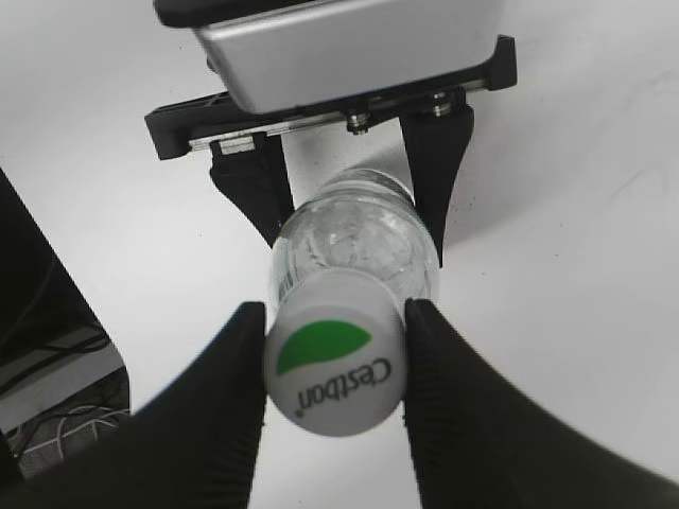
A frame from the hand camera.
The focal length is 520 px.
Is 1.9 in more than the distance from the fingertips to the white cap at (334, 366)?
Yes.
